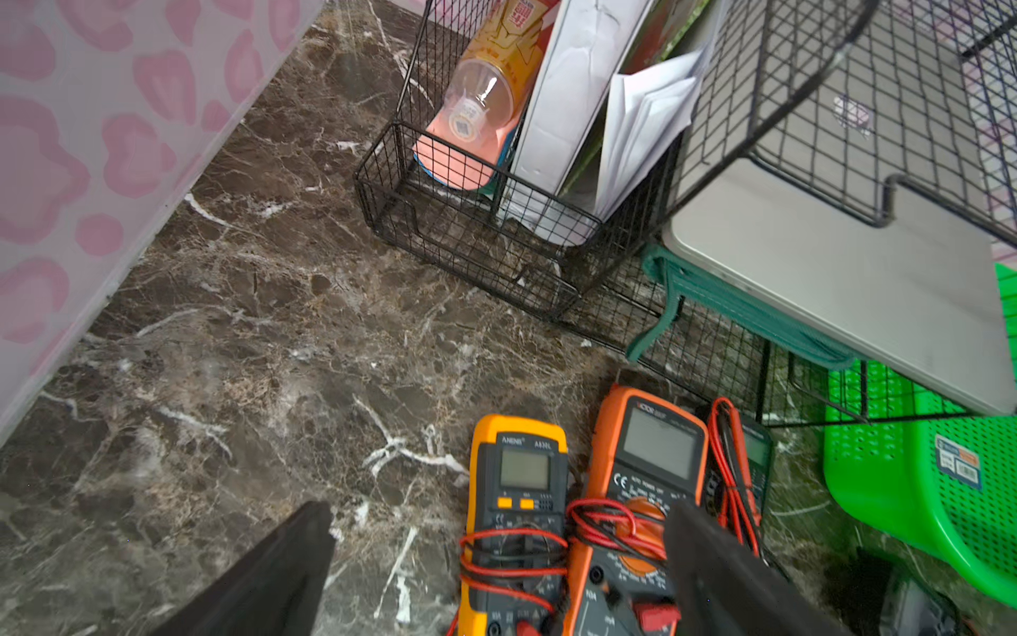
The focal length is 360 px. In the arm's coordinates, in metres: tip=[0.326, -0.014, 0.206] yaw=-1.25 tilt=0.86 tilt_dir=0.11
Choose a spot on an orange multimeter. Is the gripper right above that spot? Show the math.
Orange multimeter: at (648, 458)
Where the gripper would land: (435, 483)
Offset right in the picture ≈ 0.153 m
Offset up in the picture ≈ 0.016 m
Picture right, in the arm's axes = (cos(yaw), sin(yaw)) = (cos(-1.25), sin(-1.25)) = (0.315, -0.949)
Picture up, in the arm's axes = (-sin(yaw), cos(yaw)) = (0.949, 0.315)
Move = offset right × picture right + offset up × picture up = 0.153 × (0.315, -0.949) + 0.016 × (0.949, 0.315) = (0.063, -0.140) m
New position = tip + move = (0.326, -0.014) + (0.063, -0.140) = (0.389, -0.154) m
Distance to move = √(0.063² + (-0.140)²) = 0.154 m
Lined up (within 0.02 m)? 0.154 ≥ 0.02, so no
